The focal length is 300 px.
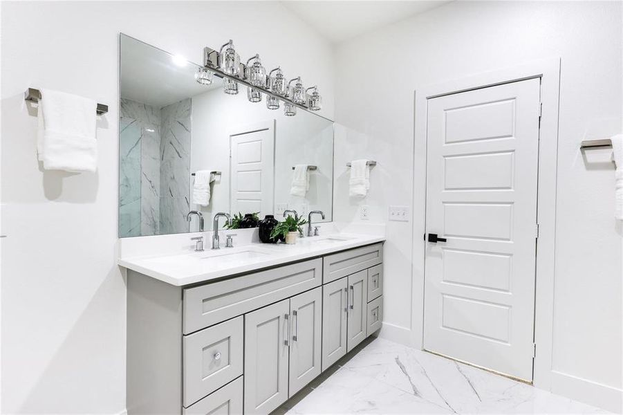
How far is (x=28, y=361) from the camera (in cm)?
123

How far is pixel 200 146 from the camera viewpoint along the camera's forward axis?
1830 mm

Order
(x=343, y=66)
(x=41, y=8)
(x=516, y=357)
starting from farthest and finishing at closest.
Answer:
(x=343, y=66)
(x=516, y=357)
(x=41, y=8)

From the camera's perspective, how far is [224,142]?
196cm

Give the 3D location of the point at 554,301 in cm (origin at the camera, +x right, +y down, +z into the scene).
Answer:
(156, 61, 193)

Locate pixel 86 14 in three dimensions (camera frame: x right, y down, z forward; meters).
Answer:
(-1.01, -0.87, 1.35)

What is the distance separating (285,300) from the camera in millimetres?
1609

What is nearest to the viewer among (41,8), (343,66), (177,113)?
(41,8)

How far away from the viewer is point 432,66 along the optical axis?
2402 mm

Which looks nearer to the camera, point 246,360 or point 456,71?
point 246,360

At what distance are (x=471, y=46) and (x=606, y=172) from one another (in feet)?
4.01

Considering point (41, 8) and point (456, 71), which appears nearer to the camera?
point (41, 8)

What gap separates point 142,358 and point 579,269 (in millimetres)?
2503

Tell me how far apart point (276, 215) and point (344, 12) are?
1.77 m

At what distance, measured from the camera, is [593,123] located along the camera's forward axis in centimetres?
180

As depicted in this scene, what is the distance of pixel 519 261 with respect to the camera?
204cm

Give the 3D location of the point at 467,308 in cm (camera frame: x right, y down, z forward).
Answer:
(117, 76, 224)

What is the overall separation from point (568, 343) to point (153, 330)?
240 centimetres

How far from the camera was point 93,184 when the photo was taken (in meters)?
1.40

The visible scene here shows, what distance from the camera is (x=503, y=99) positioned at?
2094 millimetres

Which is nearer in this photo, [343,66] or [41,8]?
[41,8]

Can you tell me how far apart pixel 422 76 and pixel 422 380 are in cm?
228

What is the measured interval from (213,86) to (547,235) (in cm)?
234
